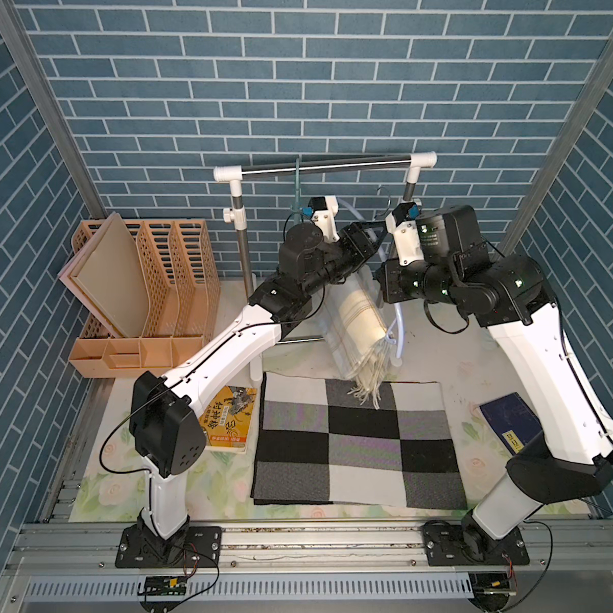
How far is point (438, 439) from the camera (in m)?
0.885
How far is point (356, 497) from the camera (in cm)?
80.8
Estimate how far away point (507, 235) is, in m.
1.120
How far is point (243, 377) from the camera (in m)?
0.992
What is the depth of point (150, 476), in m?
0.549
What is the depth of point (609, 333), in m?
0.797
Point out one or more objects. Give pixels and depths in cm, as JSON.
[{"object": "beige folder board", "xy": [108, 269], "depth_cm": 94.9}]
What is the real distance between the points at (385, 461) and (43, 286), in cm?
86.2
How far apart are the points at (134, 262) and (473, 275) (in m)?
0.833
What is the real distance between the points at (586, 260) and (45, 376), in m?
1.254
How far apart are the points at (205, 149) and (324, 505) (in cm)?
87.7
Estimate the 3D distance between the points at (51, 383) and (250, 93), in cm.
79.9
